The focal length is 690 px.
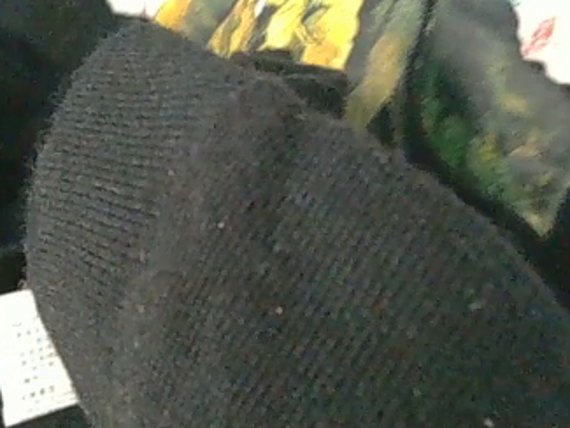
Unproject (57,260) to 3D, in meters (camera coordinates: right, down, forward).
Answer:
(-0.025, 0.005, 0.074)

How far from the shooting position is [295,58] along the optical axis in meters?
0.16

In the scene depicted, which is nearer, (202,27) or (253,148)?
(253,148)

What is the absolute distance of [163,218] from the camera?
6.6cm

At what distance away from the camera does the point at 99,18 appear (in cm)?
20.4

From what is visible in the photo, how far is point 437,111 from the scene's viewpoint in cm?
14.2

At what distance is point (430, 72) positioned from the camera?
0.14 metres

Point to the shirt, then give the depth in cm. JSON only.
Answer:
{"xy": [342, 355], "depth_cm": 5.5}

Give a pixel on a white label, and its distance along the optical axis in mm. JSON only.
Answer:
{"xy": [30, 358], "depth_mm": 109}

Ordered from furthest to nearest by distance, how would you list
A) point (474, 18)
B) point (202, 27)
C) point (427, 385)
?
point (202, 27) → point (474, 18) → point (427, 385)

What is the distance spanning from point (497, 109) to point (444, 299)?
8.9cm

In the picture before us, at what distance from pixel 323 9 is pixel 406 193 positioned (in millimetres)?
110

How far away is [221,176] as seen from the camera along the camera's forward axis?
63 millimetres

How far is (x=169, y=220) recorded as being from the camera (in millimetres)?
65

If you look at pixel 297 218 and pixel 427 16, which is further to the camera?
pixel 427 16

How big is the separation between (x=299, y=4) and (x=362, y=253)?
0.12 meters

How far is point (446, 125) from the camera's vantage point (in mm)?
141

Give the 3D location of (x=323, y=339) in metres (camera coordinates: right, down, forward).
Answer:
(0.003, 0.010, 0.055)

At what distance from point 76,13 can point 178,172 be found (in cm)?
16.5
